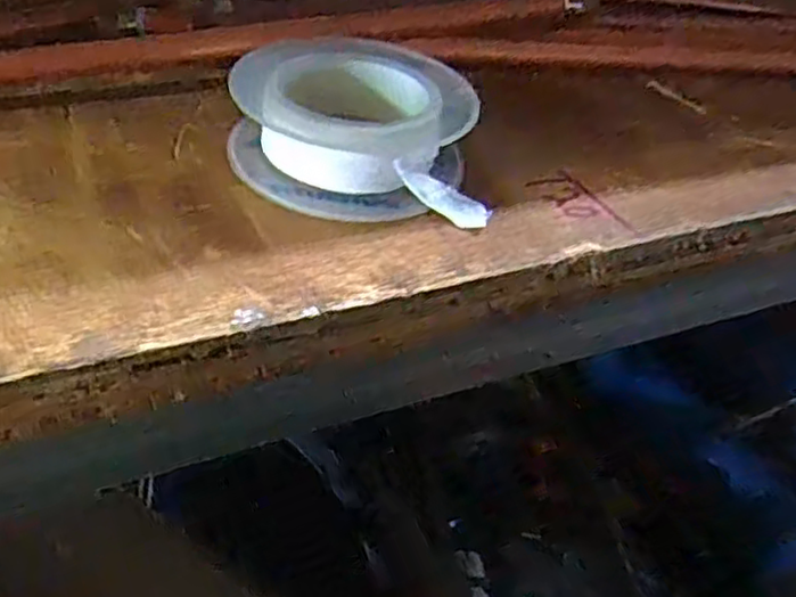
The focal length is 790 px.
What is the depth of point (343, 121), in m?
0.189
